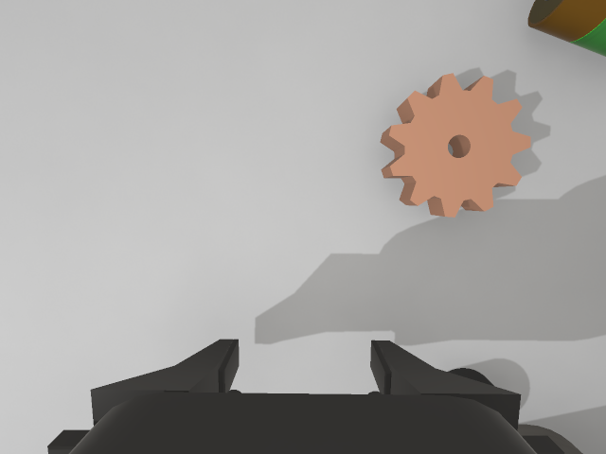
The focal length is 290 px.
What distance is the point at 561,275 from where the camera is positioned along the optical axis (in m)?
0.131

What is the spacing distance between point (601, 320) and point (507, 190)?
0.074 metres

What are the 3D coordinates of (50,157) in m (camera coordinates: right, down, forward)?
(-0.110, -0.030, 0.128)

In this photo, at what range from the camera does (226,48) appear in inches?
4.85

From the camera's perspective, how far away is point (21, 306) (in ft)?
0.441

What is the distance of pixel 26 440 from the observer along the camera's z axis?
0.461 feet

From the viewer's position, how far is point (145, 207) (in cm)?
13.0

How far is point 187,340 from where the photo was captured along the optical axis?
5.32 inches

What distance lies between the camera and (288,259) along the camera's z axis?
0.131 m

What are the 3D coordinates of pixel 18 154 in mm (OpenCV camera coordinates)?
(-124, -31, 128)

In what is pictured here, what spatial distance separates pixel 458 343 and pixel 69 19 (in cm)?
21.9

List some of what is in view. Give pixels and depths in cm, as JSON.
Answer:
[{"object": "gear", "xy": [471, 143], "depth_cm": 11.2}]

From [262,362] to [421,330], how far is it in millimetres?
74

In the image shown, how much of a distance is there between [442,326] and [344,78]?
0.386 feet

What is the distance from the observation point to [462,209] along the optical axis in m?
0.128
